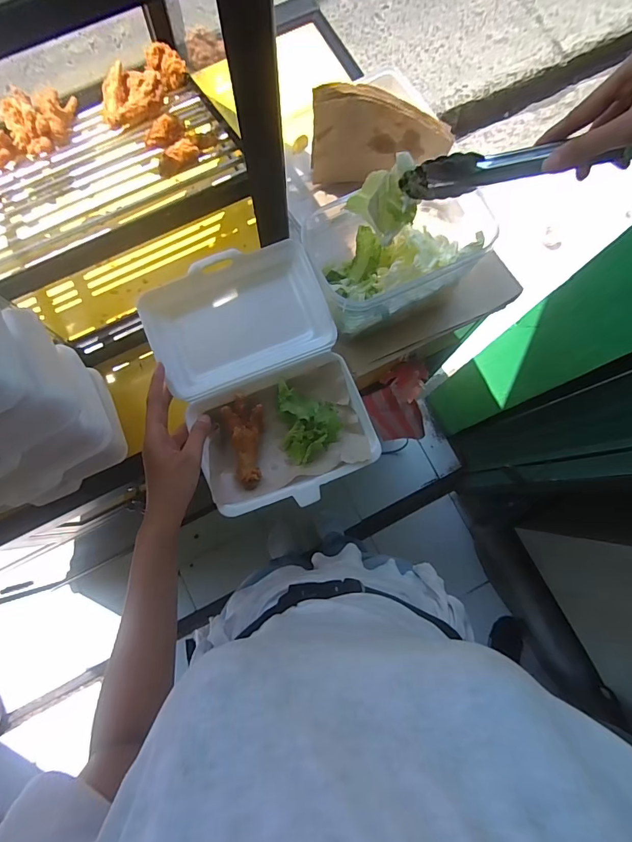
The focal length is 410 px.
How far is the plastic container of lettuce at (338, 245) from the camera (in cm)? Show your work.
Edges: (318, 280), (491, 209)
True size: about 23.4 cm
Size in the image = sqrt((491 - 318)^2 + (280 - 209)^2) = 187 px
Distance = focal length * true size / size in the image = 410 * 23.4 / 187 = 51.3 cm
